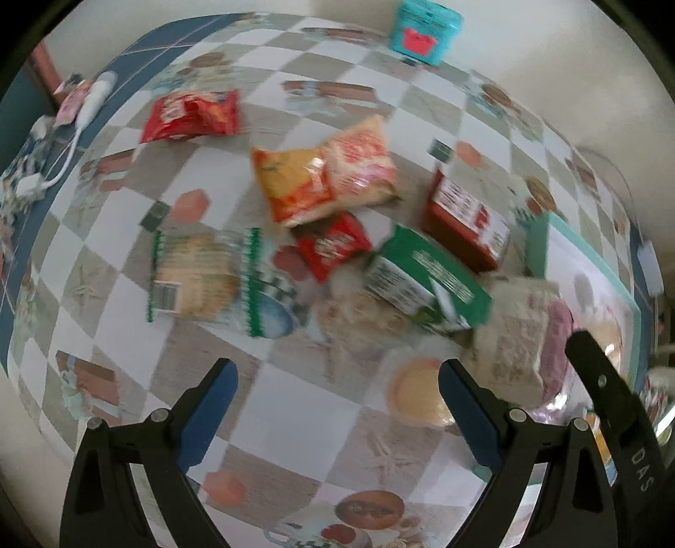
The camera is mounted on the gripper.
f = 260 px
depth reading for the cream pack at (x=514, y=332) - 13.5 cm.
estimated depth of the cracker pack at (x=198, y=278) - 13.2 cm.
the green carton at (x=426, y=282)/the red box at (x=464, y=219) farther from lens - The red box.
